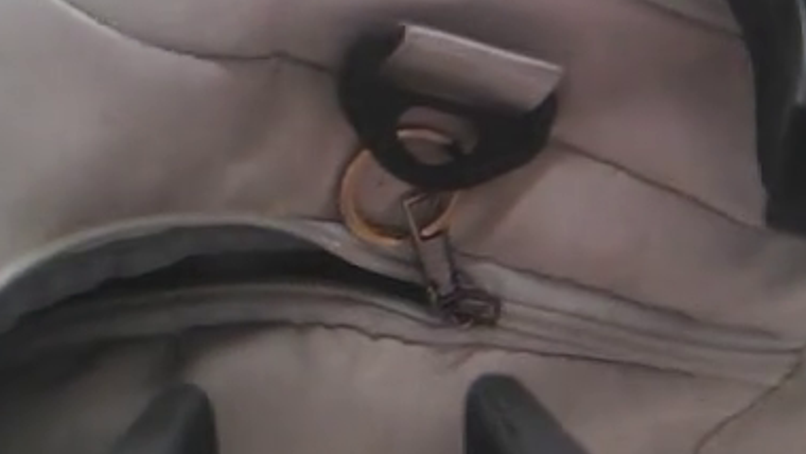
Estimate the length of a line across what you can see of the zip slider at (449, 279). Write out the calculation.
Physical size ≈ 3.2 cm
Edge pixels: (403, 210), (480, 325)
Size in the image = √((480 - 403)² + (325 - 210)²) = 138 px
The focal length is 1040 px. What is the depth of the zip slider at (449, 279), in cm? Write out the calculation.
Depth = focal length × physical size / size in the image = 1040 × 3.2 / 138 = 24.1 cm
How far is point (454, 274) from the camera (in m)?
0.24
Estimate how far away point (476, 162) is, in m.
0.22
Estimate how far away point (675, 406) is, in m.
0.24
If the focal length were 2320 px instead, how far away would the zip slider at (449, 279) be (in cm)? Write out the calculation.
Depth = focal length × physical size / size in the image = 2320 × 3.2 / 138 = 53.8 cm
